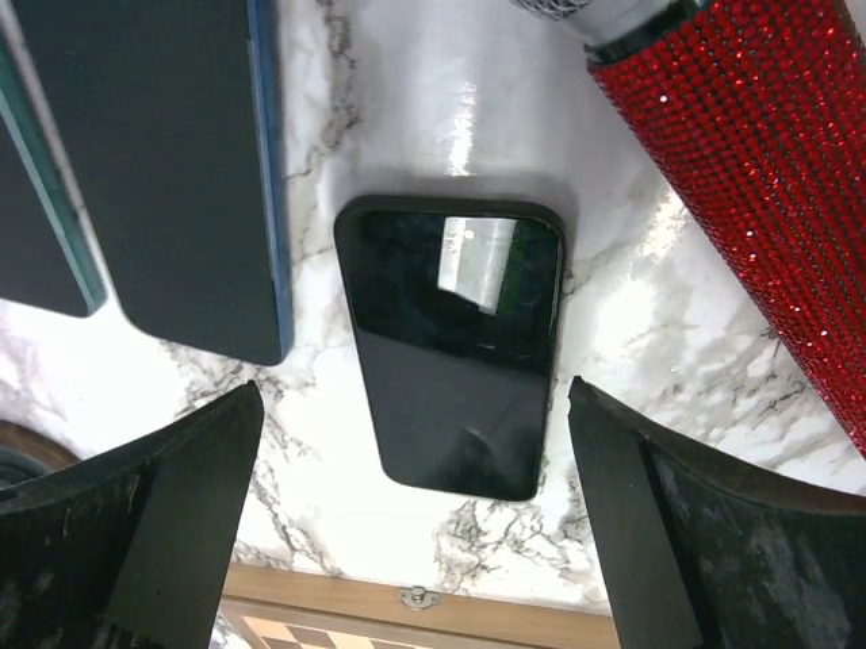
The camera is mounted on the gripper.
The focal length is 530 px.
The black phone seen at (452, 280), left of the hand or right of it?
right
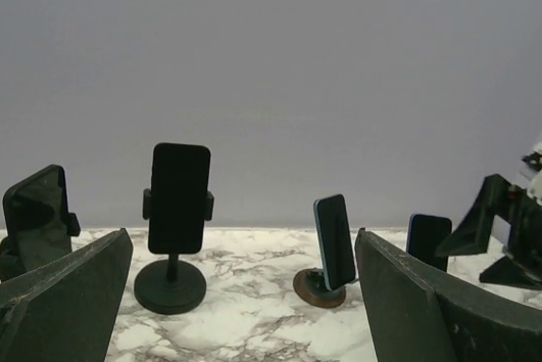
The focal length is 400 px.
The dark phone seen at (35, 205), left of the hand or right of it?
left
